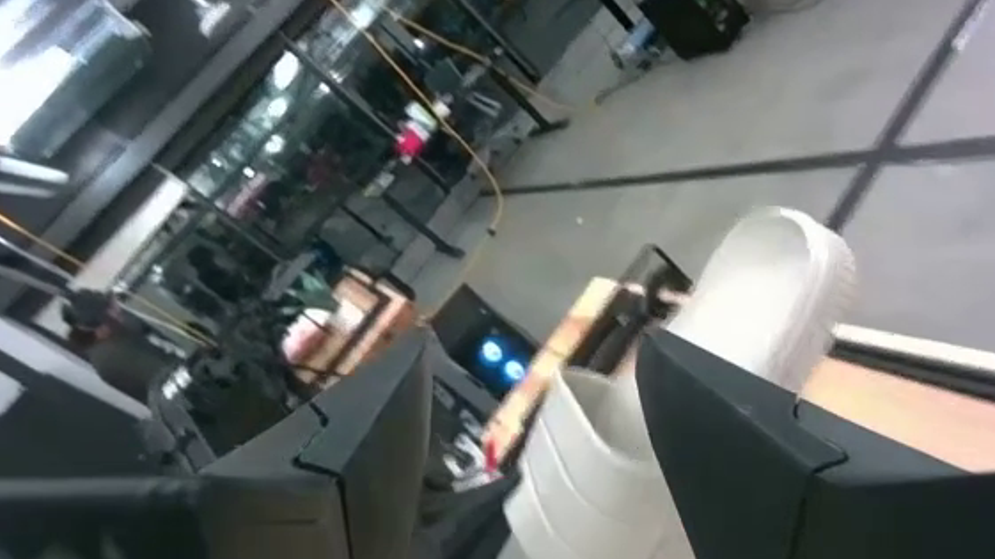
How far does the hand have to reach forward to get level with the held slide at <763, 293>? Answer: 0.135 meters ahead.
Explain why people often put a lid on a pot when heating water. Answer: A lid traps heat and steam, so the water boils faster.
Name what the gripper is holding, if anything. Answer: A white slide sandal
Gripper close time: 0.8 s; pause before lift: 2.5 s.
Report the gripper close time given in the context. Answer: The gripper close time is 0.8 s.
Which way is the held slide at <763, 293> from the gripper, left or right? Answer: Hmm, right.
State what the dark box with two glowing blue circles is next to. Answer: It is next to a strip of light-coloured wooden tabletop.
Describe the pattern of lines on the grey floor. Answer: Dark straight lines cross the grey floor, dividing it into large panels.
